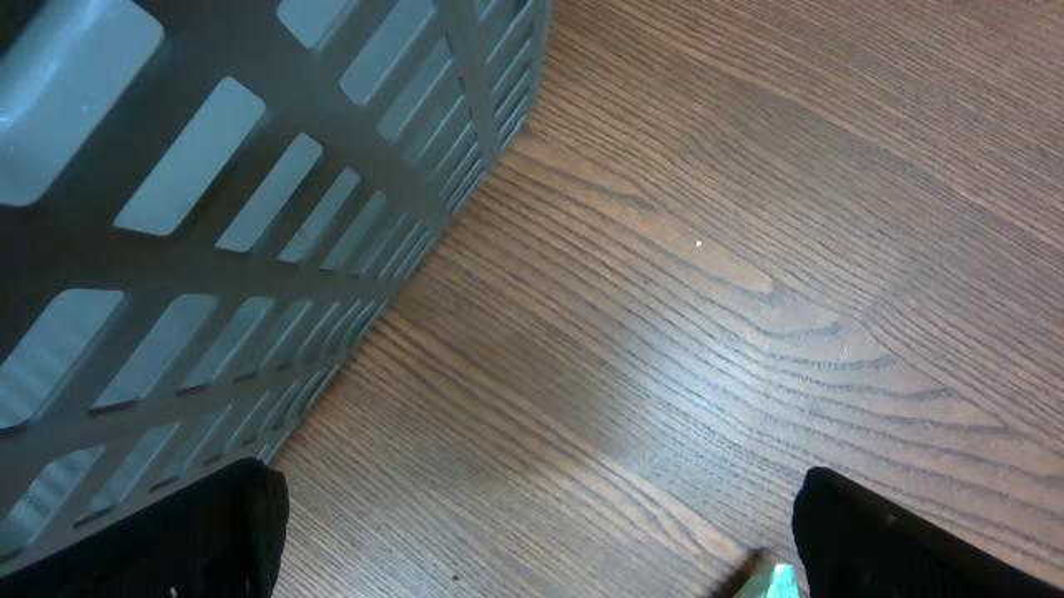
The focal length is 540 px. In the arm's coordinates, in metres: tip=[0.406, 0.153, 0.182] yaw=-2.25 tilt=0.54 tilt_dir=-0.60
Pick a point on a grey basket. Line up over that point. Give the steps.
Grey basket: pixel (263, 198)
Going straight down, the gripper lands at: (549, 396)
Gap right in the image ≈ -0.059 m
Gap up in the image ≈ 0.057 m
Image right, in the arm's axes = (cos(yaw), sin(yaw)) = (cos(-2.25), sin(-2.25)) = (-0.628, -0.778)
Image up, in the arm's axes = (-sin(yaw), cos(yaw)) = (0.778, -0.628)
Move = gap right × image right + gap up × image up = -0.059 × (-0.628, -0.778) + 0.057 × (0.778, -0.628) = (0.081, 0.010) m
Target = tip + move = (0.406, 0.153) + (0.081, 0.010) = (0.487, 0.163) m
Length of the move = √(0.081² + 0.010²) = 0.082 m
Lined up before the move (within 0.02 m)? 0.082 ≥ 0.02, so no
